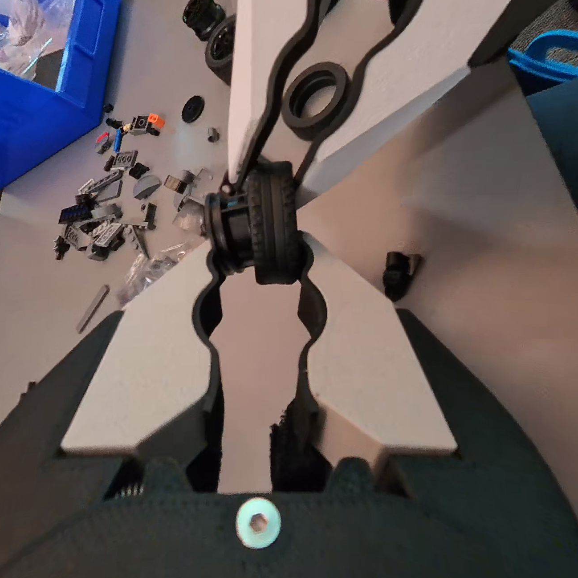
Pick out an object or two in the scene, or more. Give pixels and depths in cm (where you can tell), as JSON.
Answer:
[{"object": "blue bin", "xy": [19, 106], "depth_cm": 32.3}, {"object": "loose tyre", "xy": [317, 101]}, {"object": "black tyre", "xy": [273, 217], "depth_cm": 10.9}, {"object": "white table", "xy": [458, 240], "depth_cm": 16.2}]

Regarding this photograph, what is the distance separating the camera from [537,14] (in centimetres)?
8.7

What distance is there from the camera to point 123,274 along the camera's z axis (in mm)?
284

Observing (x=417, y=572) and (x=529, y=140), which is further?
(x=529, y=140)

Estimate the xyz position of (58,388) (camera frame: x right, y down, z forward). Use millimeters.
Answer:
(-47, 20, 70)

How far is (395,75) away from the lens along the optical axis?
9.5 centimetres

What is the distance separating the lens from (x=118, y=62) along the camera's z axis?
376 millimetres

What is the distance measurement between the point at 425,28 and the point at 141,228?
0.807 ft

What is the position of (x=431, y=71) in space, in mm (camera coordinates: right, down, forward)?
(36, -57, 93)

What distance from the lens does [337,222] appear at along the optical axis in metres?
0.19

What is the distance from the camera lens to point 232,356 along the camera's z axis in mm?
210

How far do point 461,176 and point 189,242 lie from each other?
6.83 inches

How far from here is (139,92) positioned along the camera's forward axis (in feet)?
1.10

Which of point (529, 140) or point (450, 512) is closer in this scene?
point (450, 512)

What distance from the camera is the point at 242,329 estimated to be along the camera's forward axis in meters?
0.21

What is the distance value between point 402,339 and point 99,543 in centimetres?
6.9

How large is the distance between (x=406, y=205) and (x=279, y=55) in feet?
0.34
